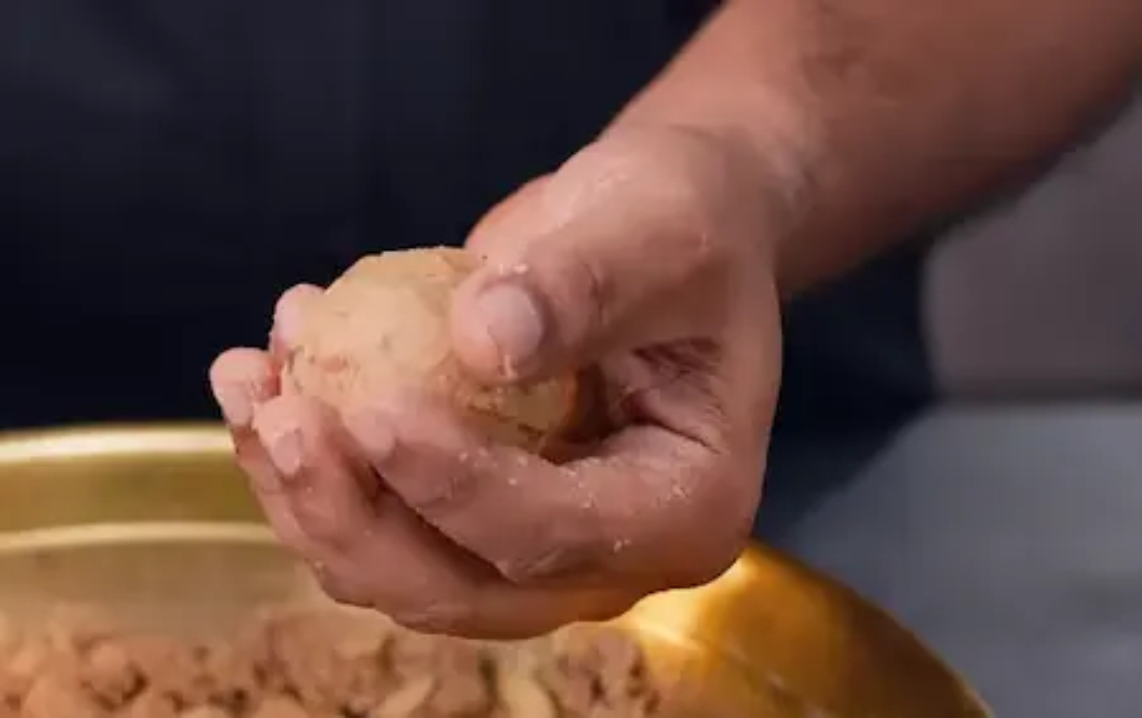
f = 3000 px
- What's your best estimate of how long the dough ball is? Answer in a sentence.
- The object referred to as the dough ball is roughly 0.057 m long.
